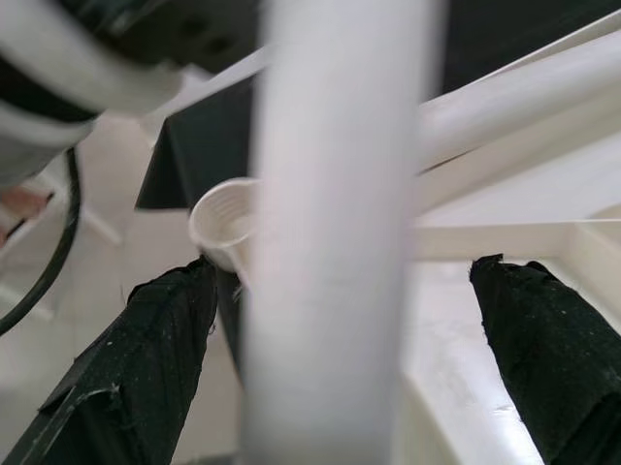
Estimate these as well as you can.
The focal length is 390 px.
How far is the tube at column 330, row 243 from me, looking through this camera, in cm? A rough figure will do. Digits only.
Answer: 7
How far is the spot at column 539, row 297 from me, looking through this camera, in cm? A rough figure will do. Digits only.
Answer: 8
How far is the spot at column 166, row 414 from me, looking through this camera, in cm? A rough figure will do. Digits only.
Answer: 7
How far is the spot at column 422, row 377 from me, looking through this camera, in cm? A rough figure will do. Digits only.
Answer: 20
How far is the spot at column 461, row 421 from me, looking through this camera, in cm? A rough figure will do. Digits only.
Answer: 19
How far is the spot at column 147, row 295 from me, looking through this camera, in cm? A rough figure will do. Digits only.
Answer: 8
